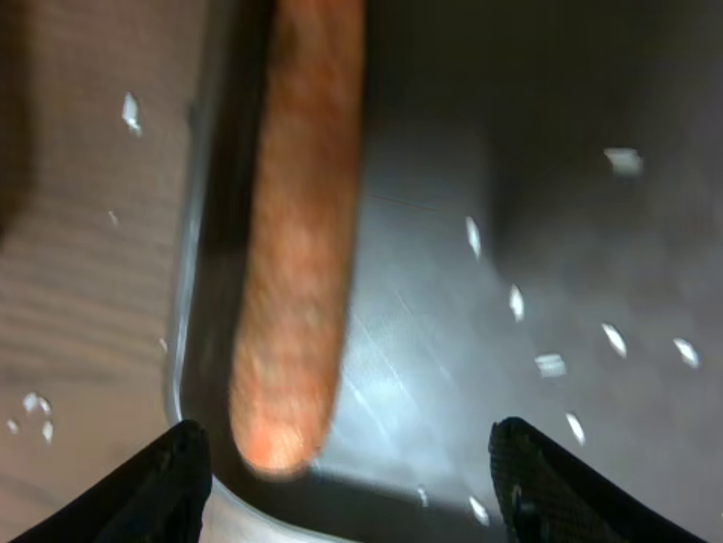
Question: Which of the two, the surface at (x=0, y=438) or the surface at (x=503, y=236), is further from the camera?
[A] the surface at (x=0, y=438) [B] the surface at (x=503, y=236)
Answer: A

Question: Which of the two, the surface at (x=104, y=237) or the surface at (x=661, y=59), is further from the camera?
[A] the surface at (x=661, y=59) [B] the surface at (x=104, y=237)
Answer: B

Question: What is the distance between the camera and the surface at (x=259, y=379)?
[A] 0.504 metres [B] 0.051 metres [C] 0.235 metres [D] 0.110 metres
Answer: D

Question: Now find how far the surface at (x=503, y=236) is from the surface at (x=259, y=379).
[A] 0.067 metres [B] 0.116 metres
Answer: A

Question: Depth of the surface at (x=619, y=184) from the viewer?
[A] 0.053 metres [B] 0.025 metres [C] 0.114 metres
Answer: C

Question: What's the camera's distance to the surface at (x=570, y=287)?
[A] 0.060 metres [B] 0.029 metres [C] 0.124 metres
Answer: C

